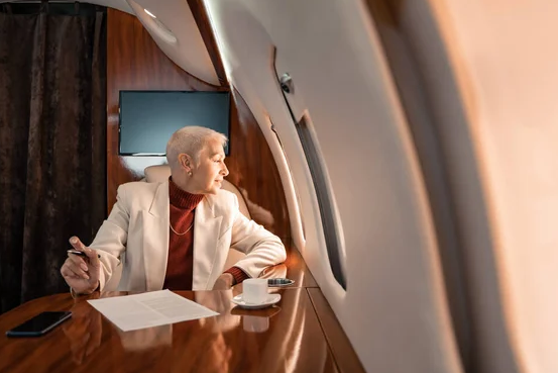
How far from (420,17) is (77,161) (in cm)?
389

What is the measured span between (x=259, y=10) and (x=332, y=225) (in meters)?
0.93

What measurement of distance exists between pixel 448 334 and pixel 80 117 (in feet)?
13.0

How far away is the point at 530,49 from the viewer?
51 centimetres

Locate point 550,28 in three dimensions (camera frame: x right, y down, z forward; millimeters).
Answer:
(268, -156, 514)

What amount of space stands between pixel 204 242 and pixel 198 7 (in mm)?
1035

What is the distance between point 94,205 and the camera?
3.99 m

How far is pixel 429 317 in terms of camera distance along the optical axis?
61 centimetres

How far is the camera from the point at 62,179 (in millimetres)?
4030

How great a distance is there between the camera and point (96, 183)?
3995 millimetres

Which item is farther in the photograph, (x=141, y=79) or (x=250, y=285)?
(x=141, y=79)

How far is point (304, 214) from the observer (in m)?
2.42

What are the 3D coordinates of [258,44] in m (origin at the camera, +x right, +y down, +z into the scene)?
(-0.06, -0.43, 1.61)

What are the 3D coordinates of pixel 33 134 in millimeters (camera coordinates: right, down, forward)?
(-1846, -387, 3960)

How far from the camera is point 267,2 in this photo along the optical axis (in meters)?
1.06

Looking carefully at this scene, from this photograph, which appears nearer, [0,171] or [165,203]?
[165,203]

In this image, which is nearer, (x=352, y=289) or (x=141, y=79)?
(x=352, y=289)

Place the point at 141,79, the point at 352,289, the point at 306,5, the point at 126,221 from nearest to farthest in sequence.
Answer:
the point at 306,5, the point at 352,289, the point at 126,221, the point at 141,79

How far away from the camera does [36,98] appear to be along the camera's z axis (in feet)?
13.0

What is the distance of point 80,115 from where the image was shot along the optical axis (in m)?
4.07

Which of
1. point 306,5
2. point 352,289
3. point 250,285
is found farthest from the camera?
point 250,285

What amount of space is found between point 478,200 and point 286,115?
137 centimetres

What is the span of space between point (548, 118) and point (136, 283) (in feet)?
6.69
